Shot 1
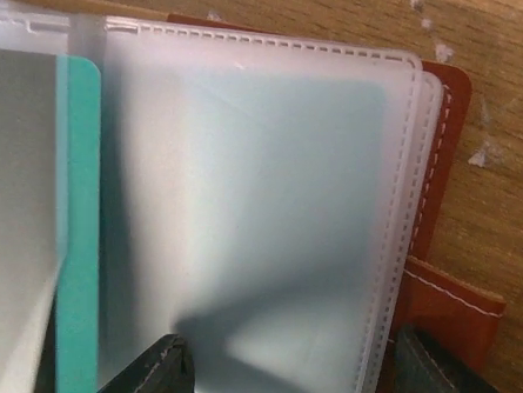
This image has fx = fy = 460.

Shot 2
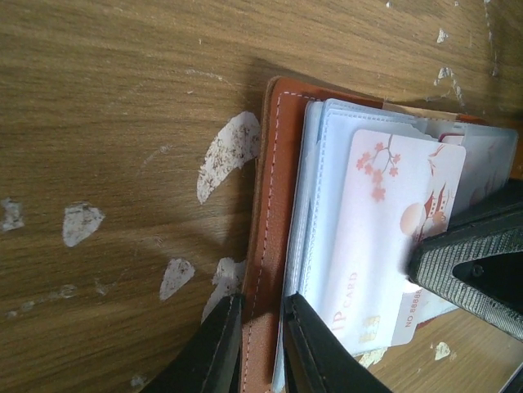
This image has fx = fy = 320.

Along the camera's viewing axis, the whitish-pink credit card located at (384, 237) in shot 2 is 113 mm out.
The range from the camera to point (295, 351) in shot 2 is 77 mm.
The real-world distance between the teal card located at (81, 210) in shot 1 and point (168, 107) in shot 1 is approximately 26 mm.
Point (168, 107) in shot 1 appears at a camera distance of 96 mm.
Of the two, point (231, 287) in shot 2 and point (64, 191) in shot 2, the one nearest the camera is point (64, 191) in shot 2.
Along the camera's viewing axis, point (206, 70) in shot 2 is 77 mm out.
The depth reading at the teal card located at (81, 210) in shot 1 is 89 mm.
